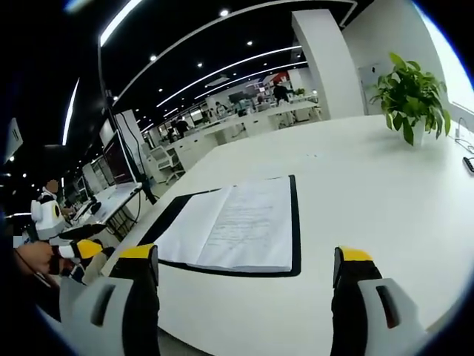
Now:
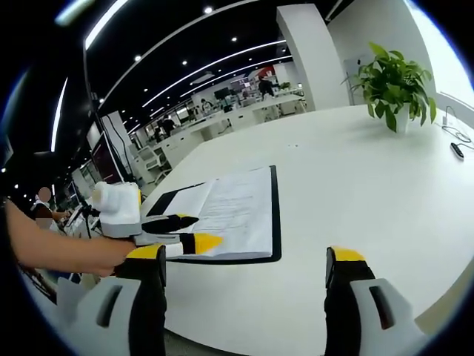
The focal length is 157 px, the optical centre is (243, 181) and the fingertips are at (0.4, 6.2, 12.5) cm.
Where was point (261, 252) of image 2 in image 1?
[281, 266]
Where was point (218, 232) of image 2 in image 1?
[235, 243]
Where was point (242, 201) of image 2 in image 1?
[261, 211]
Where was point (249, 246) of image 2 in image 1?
[269, 259]
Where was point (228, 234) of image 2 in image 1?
[246, 246]
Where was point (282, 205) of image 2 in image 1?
[302, 218]
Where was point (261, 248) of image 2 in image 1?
[282, 262]
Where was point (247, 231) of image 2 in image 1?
[267, 243]
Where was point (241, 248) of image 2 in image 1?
[261, 261]
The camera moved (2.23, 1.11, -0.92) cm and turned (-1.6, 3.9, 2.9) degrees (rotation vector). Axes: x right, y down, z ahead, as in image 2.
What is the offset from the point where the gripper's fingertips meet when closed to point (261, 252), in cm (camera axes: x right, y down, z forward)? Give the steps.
In image 1: (281, 266)
Lens distortion: too large to triangulate
Depth ≈ 23.5 cm
Right of the camera ≈ 2.9 cm
Down from the camera ≈ 11.6 cm
From the fingertips = (right, down, depth) - fingertips = (2.9, 11.6, 23.5) - (0.4, 6.2, 12.5) = (2.5, 5.4, 11.0) cm
Would closing now pinch that exact spot? no
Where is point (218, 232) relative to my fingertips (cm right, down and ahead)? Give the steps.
In image 1: (235, 243)
Lens distortion: small
With the camera's turn undone = (235, 243) rotated by (1.6, -3.9, -2.9) degrees = (227, 239)
Shift in x = 227 - 218 = 9 px, too small to triangulate
Depth ≈ 30.8 cm
Right of the camera ≈ -5.2 cm
Down from the camera ≈ 10.5 cm
From the fingertips = (right, down, depth) - fingertips = (-5.2, 10.5, 30.8) - (0.4, 6.2, 12.5) = (-5.6, 4.3, 18.3) cm
Would closing now pinch that exact spot? no
